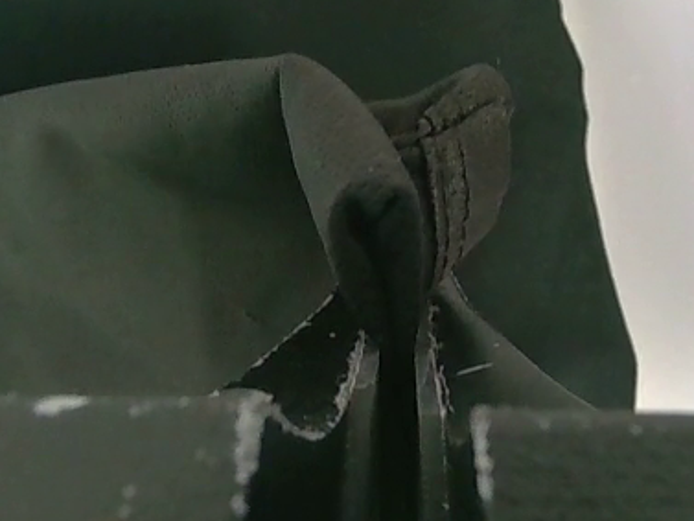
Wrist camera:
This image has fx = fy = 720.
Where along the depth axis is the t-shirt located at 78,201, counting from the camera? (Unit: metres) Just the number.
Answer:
0.258
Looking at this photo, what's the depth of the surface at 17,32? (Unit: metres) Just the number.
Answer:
0.269
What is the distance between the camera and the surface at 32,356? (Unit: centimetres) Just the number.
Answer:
26.1
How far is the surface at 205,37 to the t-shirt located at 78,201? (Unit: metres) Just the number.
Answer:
0.090
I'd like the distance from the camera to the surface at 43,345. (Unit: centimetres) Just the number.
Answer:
26.2
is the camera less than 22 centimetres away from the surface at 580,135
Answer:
No
